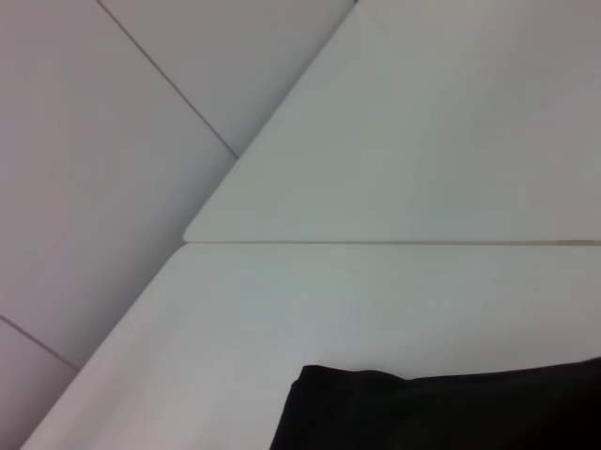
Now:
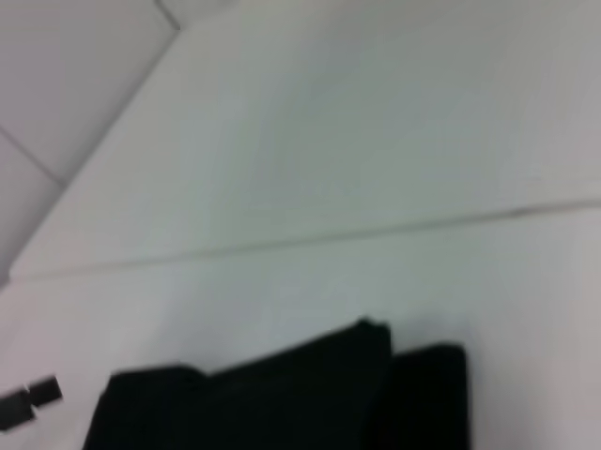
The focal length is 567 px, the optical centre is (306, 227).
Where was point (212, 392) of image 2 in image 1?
[423, 419]
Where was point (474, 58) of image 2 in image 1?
out of view
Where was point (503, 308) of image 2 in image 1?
out of view
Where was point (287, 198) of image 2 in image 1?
[500, 207]
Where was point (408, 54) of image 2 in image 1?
out of view
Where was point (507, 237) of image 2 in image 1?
out of view
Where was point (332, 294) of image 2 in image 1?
[572, 331]
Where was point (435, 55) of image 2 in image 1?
out of view
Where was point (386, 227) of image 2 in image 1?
out of view
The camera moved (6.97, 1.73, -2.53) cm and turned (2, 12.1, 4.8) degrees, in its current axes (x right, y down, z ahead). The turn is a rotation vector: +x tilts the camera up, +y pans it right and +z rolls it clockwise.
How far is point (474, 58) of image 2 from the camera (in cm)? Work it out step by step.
Same point in image 1: out of view, so can't triangulate
Estimated depth ≈ 47.5 cm
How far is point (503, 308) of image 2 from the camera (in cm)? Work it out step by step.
Same point in image 1: out of view, so can't triangulate
Estimated depth ≈ 31.0 cm
